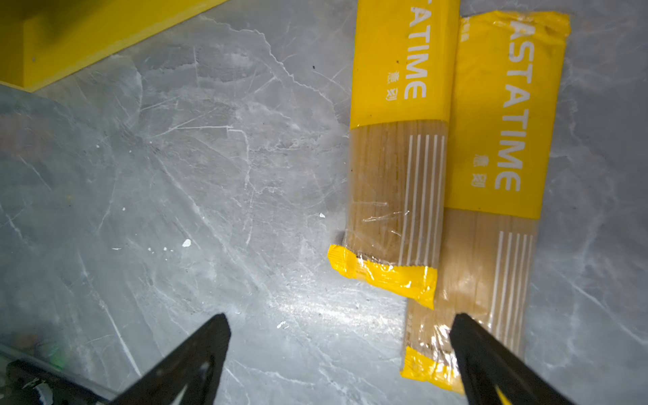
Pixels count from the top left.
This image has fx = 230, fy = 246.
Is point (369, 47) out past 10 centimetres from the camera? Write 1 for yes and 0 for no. 1
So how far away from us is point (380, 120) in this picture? 18.0 centimetres
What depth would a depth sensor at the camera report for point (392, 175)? 17.1 centimetres
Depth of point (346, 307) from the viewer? 21.4 centimetres
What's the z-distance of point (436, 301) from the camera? 16.9 centimetres
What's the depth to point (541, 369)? 17.0 centimetres
